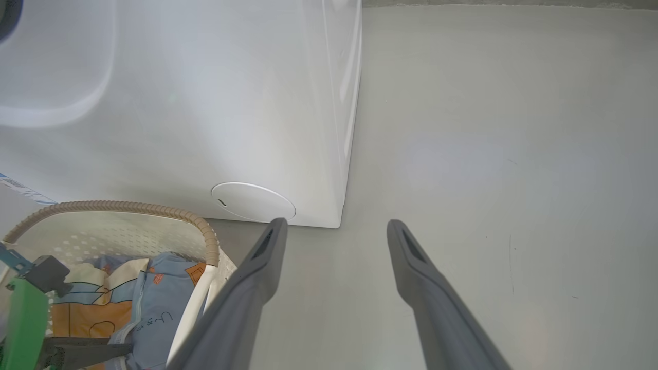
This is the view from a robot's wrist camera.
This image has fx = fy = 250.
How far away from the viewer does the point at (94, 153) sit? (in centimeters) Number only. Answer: 26.8
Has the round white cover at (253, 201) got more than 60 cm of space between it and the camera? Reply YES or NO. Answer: NO.
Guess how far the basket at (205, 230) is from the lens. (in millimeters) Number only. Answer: 240
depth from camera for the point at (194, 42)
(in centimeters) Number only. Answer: 14.4
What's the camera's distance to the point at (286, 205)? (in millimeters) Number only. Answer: 307
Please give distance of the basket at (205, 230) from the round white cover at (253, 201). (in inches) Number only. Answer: 3.1
